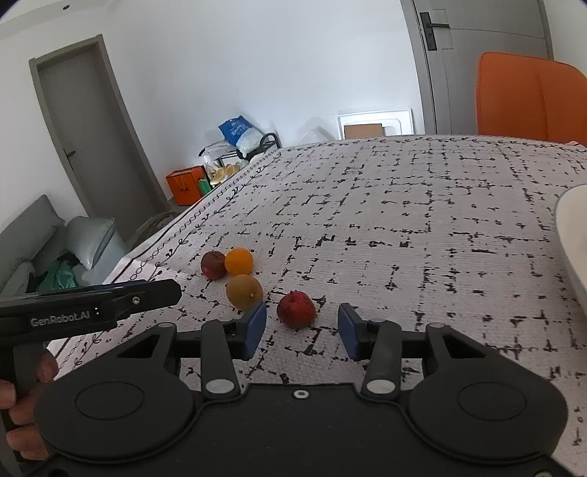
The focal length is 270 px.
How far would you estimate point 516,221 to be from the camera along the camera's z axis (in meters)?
0.188

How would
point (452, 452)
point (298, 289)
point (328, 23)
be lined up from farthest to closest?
point (328, 23) → point (298, 289) → point (452, 452)

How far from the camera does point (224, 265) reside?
23.2 centimetres

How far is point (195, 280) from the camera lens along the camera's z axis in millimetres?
242

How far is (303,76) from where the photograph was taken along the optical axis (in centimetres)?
151.0

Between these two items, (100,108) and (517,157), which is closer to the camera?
(517,157)

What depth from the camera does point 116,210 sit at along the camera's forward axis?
2130 millimetres

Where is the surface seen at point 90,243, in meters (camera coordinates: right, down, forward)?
(-1.202, 0.001, 1.211)

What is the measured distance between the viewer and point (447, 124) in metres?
1.336

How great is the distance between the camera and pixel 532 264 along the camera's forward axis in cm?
15.0

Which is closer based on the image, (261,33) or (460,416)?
(460,416)

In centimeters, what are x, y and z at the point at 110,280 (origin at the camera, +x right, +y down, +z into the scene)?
(-24.7, 4.8, 28.7)

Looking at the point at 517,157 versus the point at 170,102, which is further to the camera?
the point at 170,102

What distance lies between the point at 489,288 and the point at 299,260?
151 millimetres

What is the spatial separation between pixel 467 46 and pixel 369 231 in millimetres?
1547

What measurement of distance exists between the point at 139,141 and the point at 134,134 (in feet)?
0.314

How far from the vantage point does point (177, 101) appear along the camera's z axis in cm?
194.6

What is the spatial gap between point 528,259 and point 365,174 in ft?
0.721

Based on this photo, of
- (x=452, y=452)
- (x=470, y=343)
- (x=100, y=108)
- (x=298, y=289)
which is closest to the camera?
(x=452, y=452)

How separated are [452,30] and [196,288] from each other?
1.664 m

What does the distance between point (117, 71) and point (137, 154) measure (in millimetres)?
932

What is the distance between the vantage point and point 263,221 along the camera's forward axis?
0.290m

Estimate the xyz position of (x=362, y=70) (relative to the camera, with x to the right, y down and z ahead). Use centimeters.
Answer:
(35.4, -101.5, 135.3)
